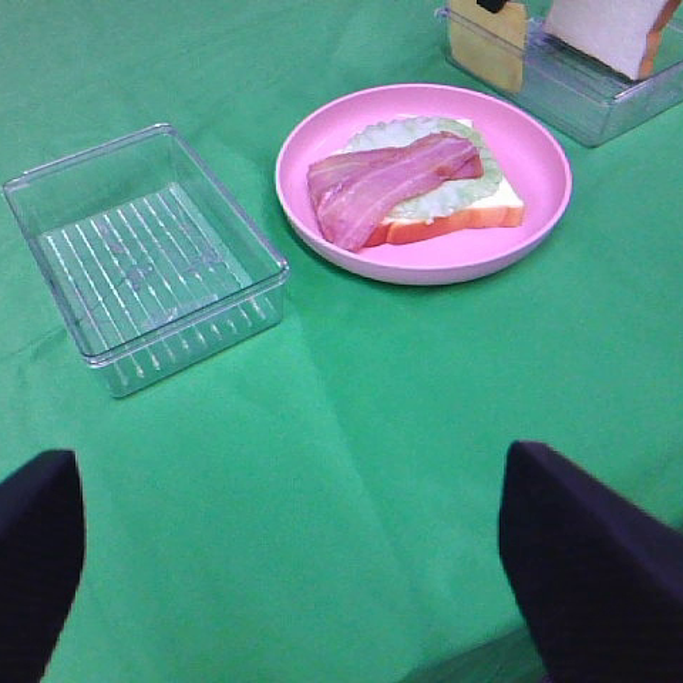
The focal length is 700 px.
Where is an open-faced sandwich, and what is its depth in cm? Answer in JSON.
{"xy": [413, 178], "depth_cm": 50.3}
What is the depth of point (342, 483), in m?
0.386
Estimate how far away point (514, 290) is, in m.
0.470
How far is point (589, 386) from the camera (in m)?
0.418
